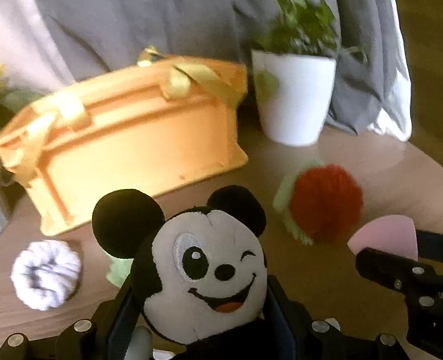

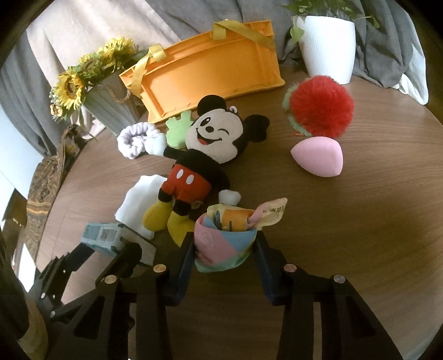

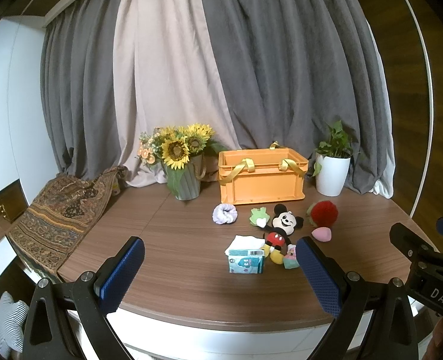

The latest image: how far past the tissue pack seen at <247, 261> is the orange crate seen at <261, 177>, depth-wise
23.6 centimetres

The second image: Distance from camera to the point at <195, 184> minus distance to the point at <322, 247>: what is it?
3.6 centimetres

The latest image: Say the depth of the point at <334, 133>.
57.5 centimetres

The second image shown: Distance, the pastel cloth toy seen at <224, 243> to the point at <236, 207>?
2.9 centimetres

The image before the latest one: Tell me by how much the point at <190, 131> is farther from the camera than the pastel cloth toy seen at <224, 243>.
6.4 centimetres

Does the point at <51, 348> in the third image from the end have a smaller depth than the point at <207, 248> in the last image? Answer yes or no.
yes

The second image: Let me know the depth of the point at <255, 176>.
17.3 centimetres

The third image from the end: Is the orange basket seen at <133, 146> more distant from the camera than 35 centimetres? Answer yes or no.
no

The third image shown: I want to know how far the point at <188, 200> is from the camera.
66.2 centimetres

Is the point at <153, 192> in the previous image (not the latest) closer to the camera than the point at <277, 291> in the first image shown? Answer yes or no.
no

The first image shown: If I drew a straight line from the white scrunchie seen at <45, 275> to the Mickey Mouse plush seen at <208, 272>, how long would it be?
18.3 centimetres

